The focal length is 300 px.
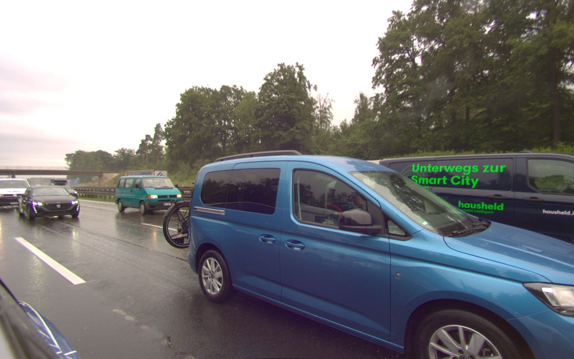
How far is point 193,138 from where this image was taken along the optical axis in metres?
77.5

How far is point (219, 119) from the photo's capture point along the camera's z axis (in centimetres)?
7652

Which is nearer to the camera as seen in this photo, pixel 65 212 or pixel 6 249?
pixel 6 249

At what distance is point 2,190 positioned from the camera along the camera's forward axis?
18.7 m

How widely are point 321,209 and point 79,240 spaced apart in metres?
7.17

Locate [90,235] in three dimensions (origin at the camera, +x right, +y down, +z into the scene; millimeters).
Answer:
(-5696, 1643, 8856)

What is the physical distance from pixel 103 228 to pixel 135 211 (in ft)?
14.8

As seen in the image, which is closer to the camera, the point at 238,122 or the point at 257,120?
the point at 257,120

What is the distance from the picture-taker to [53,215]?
41.6 ft

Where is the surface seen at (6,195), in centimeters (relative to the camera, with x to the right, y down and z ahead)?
(-1711, 100, 1845)

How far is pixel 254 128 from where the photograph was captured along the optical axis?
6225 centimetres

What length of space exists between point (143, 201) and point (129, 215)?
1.23 m

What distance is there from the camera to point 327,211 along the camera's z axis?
3.82 metres

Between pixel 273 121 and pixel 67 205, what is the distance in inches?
1790

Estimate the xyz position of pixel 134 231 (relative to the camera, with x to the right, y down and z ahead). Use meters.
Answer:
(-7.31, 2.51, 14.67)

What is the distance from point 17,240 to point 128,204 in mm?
7067

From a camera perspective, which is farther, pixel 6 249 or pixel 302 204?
pixel 6 249

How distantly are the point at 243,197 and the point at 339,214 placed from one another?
4.74ft

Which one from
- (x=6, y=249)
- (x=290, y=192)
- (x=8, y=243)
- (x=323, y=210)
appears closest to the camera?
(x=290, y=192)

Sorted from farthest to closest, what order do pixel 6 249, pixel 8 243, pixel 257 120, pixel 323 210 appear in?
pixel 257 120 > pixel 8 243 > pixel 6 249 > pixel 323 210

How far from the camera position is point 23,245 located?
7.51m

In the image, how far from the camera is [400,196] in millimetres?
3593

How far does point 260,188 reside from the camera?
3.23m
